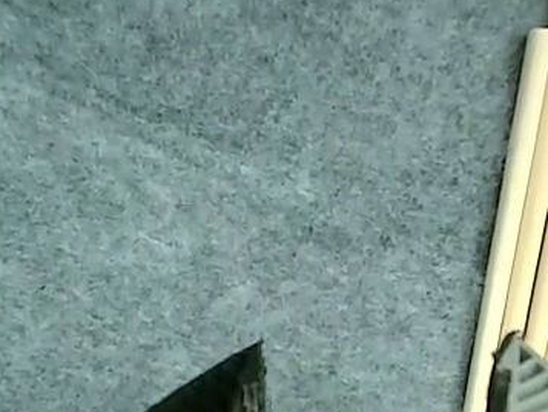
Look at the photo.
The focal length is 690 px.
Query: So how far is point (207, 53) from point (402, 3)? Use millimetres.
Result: Point (207, 53) and point (402, 3) sit about 43 millimeters from each other.
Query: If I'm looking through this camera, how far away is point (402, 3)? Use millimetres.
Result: From the viewpoint of this photo, point (402, 3) is 150 millimeters away.
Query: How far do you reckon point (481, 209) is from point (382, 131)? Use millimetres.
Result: Point (481, 209) and point (382, 131) sit about 30 millimeters from each other.
